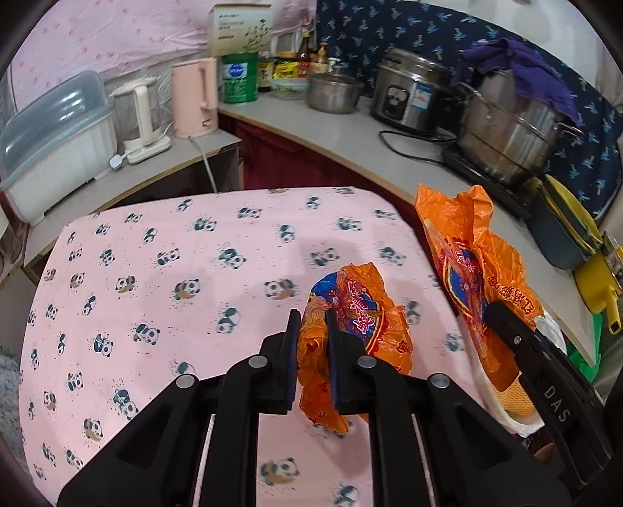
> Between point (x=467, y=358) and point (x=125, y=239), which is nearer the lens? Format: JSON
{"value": "point (x=467, y=358)"}
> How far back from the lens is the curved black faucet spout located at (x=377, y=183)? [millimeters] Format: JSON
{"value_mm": null}
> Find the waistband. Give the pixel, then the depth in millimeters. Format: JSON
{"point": null, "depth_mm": null}
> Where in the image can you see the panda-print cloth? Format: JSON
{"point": [163, 273]}
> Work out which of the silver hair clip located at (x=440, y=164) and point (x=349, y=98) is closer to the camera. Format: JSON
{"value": null}
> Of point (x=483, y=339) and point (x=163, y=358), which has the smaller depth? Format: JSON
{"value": "point (x=483, y=339)"}
